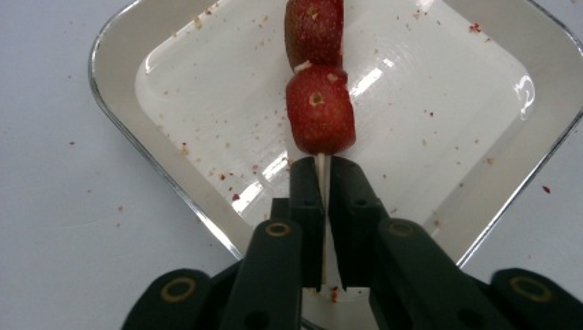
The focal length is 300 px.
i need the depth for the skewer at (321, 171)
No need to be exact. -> Depth: 0.09 meters.
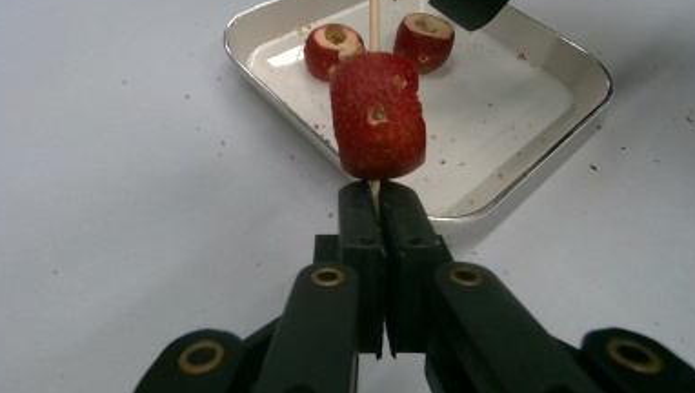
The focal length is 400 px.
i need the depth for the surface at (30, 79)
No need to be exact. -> Depth: 0.18 meters.
